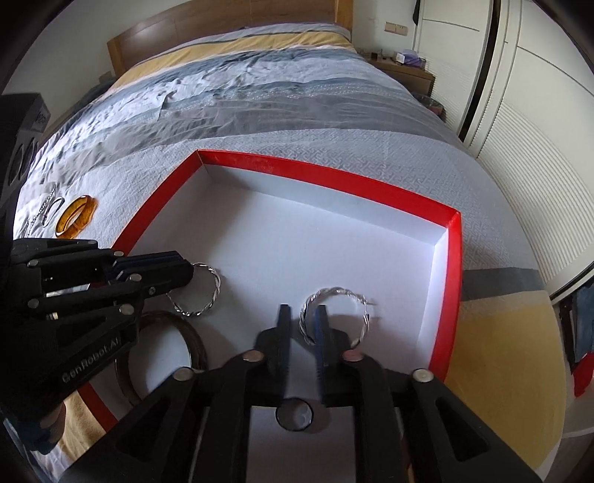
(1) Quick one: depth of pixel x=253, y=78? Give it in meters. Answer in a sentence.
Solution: It's roughly 0.403 m from the lens.
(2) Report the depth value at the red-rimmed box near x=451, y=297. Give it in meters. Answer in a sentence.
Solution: I'd say 0.095 m.
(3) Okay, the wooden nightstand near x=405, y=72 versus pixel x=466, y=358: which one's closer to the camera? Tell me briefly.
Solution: Should be pixel x=466, y=358.
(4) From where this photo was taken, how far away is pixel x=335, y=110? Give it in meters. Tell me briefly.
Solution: 0.265 m, roughly.
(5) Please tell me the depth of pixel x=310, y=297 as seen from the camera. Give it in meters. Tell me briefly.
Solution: 0.132 m or so.
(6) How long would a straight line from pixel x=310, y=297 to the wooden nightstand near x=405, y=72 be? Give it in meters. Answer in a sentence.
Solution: I'd say 1.507 m.
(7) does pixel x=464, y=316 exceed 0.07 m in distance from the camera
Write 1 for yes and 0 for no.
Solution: 1
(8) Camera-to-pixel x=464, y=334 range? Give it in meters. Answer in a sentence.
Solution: It's roughly 0.113 m from the lens.
